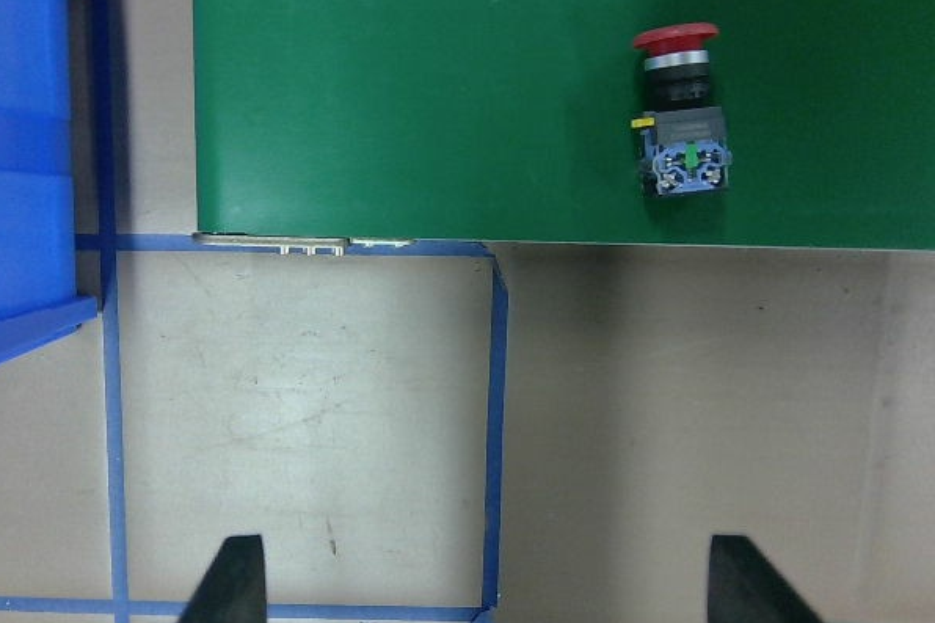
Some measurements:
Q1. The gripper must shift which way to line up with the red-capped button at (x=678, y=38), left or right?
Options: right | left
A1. right

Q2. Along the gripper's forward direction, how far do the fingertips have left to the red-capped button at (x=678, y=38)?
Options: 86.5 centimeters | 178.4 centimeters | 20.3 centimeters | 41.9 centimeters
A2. 20.3 centimeters

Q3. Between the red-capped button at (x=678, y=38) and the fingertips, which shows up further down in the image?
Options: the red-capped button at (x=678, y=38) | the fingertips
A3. the fingertips

